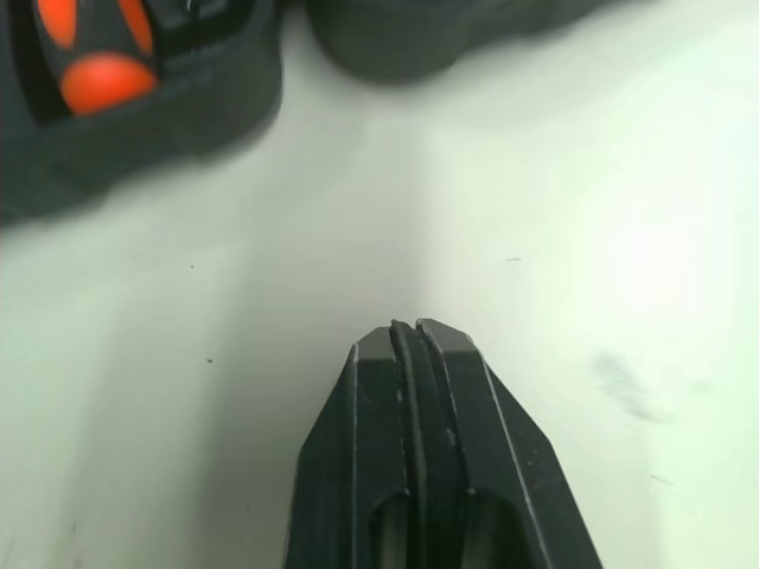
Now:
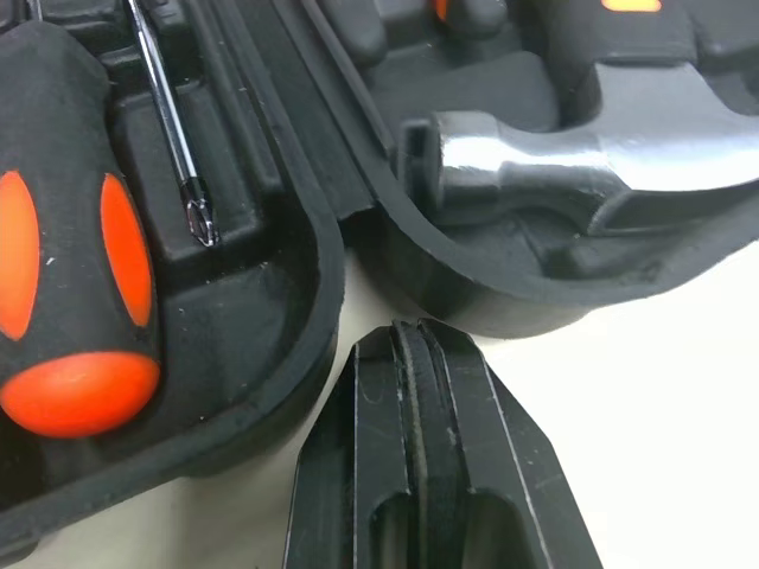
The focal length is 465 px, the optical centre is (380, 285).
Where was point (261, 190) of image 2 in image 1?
out of view
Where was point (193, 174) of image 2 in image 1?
out of view
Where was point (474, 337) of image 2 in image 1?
[385, 85]
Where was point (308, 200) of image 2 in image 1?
out of view
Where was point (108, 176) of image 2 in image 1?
out of view
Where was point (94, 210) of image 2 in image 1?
out of view
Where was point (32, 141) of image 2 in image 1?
out of view
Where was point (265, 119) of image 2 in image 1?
out of view
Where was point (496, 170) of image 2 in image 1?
out of view
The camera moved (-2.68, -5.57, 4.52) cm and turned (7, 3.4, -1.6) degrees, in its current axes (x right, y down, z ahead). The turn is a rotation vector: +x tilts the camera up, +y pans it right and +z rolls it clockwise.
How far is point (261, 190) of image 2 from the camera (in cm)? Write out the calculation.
In image 1: out of view, so can't triangulate
Estimated depth ≈ 9.5 cm
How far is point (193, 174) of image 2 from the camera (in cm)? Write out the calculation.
In image 1: out of view, so can't triangulate
Estimated depth ≈ 10.0 cm
